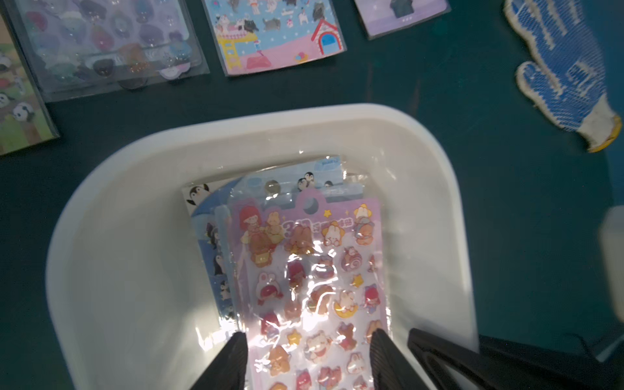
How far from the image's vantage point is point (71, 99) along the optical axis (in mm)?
134

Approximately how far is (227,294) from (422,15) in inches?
10.99

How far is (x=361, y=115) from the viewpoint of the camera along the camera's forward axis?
9.0 centimetres

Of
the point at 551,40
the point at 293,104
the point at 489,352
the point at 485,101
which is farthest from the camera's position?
the point at 551,40

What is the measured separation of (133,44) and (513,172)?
363mm

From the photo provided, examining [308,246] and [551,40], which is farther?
[551,40]

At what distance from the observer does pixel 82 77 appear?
135 mm

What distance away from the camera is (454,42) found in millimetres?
220

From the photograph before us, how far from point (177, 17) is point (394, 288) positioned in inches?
9.28

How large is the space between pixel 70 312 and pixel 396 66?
25.7cm

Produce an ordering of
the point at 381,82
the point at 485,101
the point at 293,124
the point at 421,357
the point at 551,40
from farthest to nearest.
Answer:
the point at 551,40 → the point at 485,101 → the point at 381,82 → the point at 421,357 → the point at 293,124

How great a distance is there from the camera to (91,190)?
7.1 centimetres

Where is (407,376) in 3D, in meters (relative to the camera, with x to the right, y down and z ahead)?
(0.030, 0.049, 0.067)

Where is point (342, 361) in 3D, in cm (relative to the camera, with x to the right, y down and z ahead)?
(2.1, 9.2, 13.9)

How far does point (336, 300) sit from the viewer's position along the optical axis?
0.132 metres

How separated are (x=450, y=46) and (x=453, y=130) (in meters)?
0.079

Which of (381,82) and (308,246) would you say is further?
(381,82)

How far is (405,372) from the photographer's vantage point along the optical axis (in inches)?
2.69

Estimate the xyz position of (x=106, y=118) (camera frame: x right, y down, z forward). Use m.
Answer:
(-0.129, -0.053, 0.139)

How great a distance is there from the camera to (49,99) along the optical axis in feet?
0.429

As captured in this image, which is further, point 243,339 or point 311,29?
point 311,29

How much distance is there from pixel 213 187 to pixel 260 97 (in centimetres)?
8.5

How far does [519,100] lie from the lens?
0.809ft
